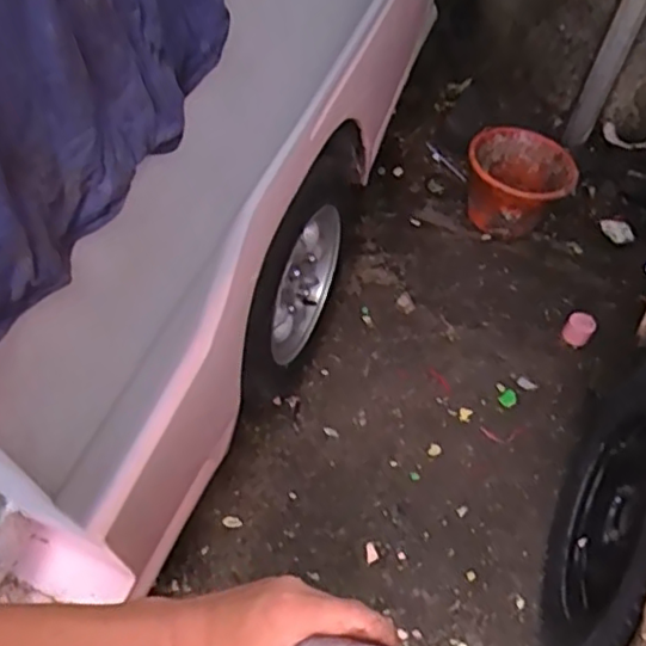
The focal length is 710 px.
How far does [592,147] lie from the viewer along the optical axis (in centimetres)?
199.1

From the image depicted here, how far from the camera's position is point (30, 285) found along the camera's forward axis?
0.53 meters

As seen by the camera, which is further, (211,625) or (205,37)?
(205,37)

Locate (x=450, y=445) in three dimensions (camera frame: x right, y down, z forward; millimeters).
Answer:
(267, 257, 1503)

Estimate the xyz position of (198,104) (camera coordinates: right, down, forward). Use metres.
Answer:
(-0.123, -0.216, 0.688)

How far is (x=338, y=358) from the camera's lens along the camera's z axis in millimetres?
1602

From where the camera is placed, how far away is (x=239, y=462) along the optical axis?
4.832 feet

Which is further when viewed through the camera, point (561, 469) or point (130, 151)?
point (561, 469)

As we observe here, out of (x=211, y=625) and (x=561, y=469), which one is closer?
(x=211, y=625)

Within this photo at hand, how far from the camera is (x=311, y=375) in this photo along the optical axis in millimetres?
1582

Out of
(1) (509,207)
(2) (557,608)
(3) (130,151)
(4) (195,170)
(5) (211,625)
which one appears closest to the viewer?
(5) (211,625)

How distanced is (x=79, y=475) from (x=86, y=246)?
11.12 inches

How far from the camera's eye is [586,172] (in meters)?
2.00

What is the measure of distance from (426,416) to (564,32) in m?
1.08

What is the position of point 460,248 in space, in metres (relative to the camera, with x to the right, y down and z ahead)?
(0.348, -0.189, 1.808)

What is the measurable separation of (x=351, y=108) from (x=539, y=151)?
860 mm

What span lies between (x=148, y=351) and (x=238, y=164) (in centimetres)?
24.8

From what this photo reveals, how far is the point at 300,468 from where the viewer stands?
145.4 cm

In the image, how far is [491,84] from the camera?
2022mm

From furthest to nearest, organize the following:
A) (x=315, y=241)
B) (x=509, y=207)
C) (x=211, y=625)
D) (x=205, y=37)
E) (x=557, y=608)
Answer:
1. (x=509, y=207)
2. (x=315, y=241)
3. (x=557, y=608)
4. (x=205, y=37)
5. (x=211, y=625)

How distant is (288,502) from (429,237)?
2.611 feet

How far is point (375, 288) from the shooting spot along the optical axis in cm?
173.5

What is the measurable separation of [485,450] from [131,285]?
1007 millimetres
